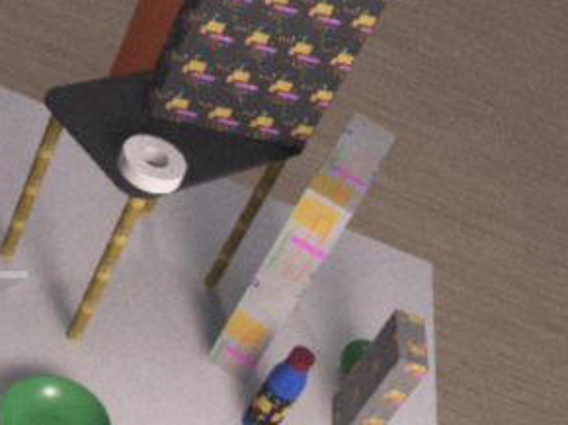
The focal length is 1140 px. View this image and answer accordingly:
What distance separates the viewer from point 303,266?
1305 mm

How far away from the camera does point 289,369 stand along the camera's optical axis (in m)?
1.304

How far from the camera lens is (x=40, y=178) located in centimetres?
132.5

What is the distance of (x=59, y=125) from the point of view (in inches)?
50.29

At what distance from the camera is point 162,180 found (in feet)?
3.914

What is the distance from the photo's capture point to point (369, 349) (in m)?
1.402

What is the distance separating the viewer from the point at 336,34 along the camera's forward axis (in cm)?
127.8

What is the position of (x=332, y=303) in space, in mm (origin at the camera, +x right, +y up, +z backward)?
(68, -128, -1612)

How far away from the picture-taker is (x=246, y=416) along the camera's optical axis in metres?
1.361

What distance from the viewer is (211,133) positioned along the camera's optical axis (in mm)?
1328
